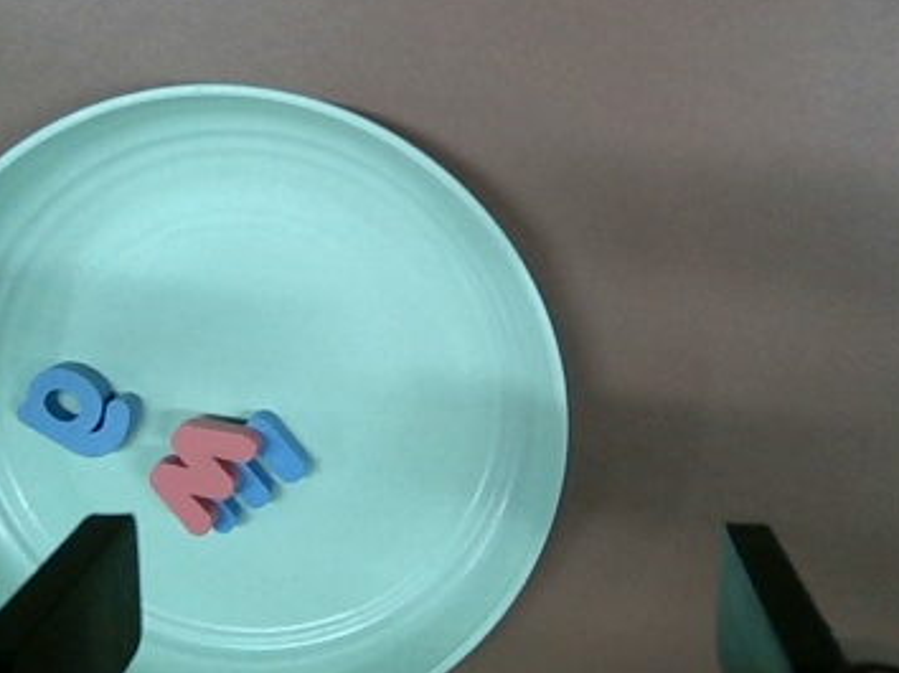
**Current distance from fingertips to the blue letter at [273, 455]?**
151 mm

**Estimate how much forward motion is left before the fingertips come level with the green plate at [438, 316].**
140 mm

